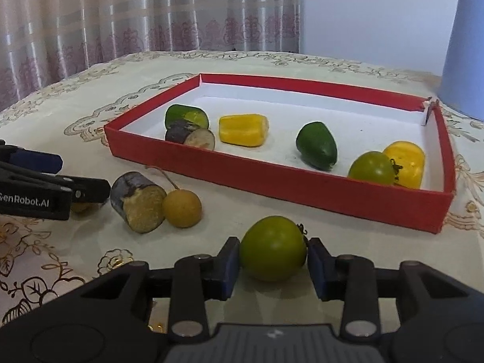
Q1. Of the two, the red tray at (283, 185) and the dark sugarcane chunk at (138, 201), which is closest to the camera?
(a) the red tray
(b) the dark sugarcane chunk
A1. b

Q2. Of the two, the small tan fruit at (182, 207) and the round green fruit at (274, 253), which is closest to the camera?
(a) the round green fruit
(b) the small tan fruit
A2. a

Q3. Do you know how wide the small tan fruit at (182, 207) is?
(a) 2.6 cm
(b) 9.9 cm
(c) 5.1 cm
A3. a

